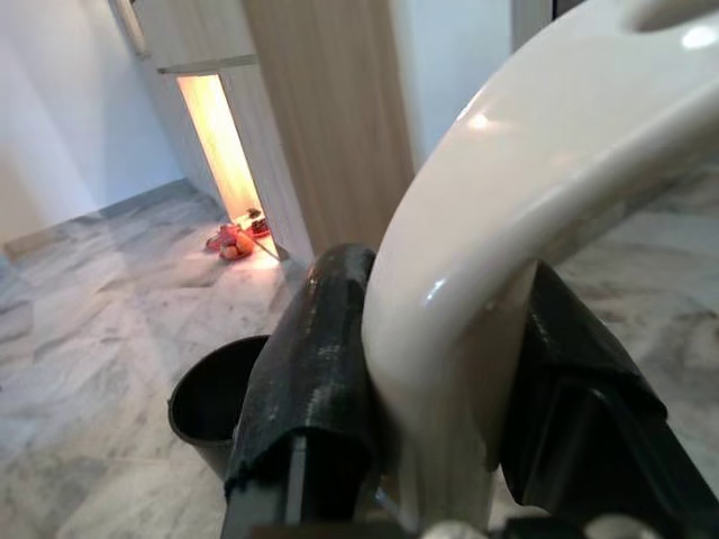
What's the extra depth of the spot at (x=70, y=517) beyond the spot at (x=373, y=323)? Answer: approximately 95.0 centimeters
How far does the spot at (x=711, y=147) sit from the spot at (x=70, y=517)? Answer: approximately 130.7 centimeters
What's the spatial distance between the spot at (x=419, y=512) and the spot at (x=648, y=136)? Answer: approximately 5.9 centimeters
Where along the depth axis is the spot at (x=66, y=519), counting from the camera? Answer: approximately 100.8 centimeters
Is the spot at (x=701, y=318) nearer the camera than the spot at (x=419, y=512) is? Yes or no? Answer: no
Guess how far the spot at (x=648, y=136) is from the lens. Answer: approximately 5.5 centimeters
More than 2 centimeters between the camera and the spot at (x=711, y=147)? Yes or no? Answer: yes
